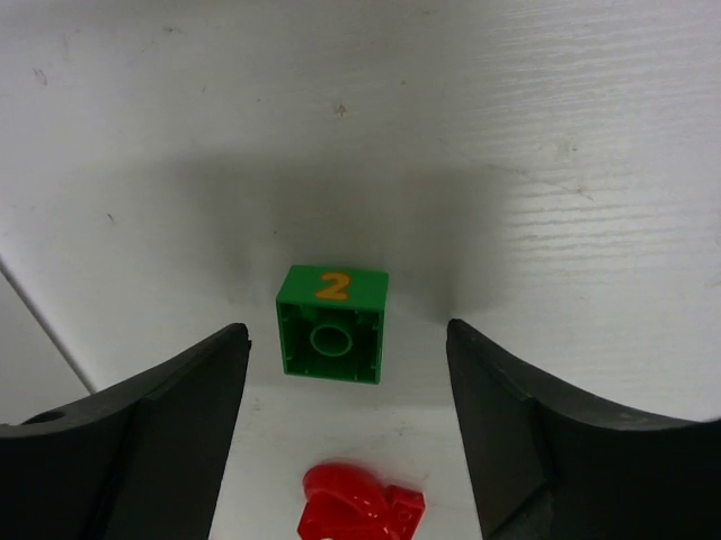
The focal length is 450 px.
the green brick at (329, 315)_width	3 centimetres
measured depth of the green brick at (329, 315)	14 centimetres
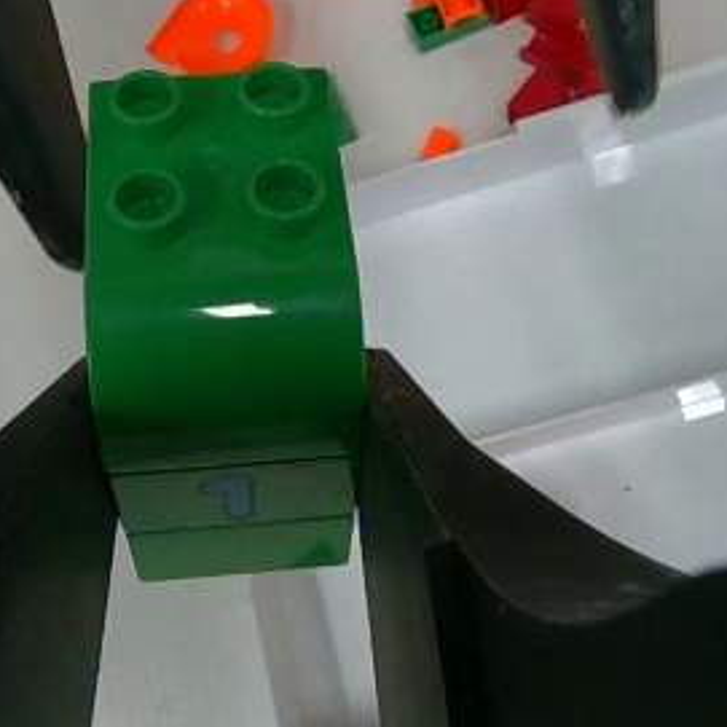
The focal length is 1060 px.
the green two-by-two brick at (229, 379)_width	3 centimetres
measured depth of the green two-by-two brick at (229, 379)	12 centimetres
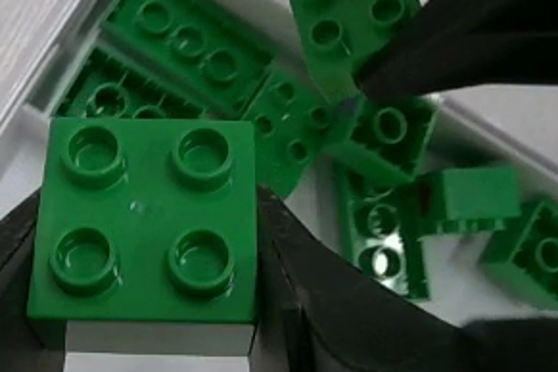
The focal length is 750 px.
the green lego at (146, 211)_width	3 centimetres
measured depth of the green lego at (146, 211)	11 centimetres
